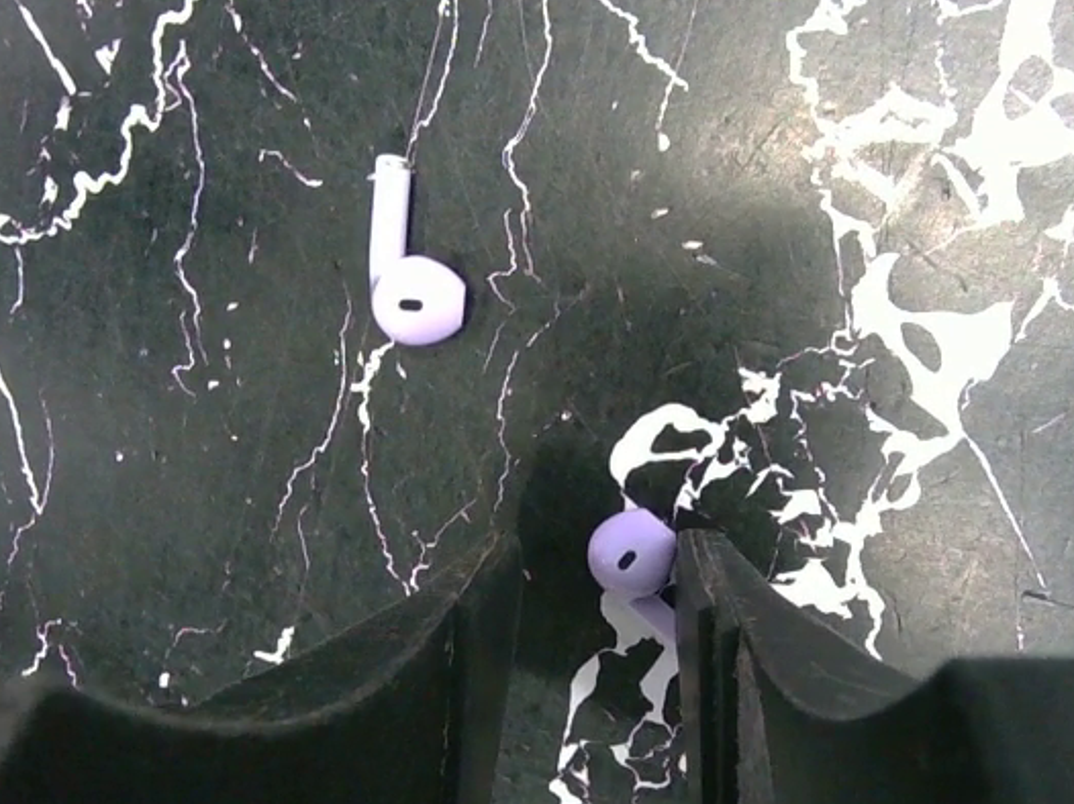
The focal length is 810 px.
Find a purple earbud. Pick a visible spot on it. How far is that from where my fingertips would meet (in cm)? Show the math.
Where the fingertips would meet: at (596, 545), depth ≈ 14.9 cm
Purple earbud: at (631, 547), depth ≈ 14.9 cm
Forward = object depth - fingertip depth = 14.9 - 14.9 = 0.0 cm
Right of the fingertips ≈ 0.6 cm
Down from the fingertips ≈ 0.1 cm
Total distance = √(forward² + right² + down²) = √(0.0² + 0.6² + 0.1²) = 0.6 cm
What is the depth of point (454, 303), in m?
0.143
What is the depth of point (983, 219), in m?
0.131
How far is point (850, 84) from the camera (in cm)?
13.0
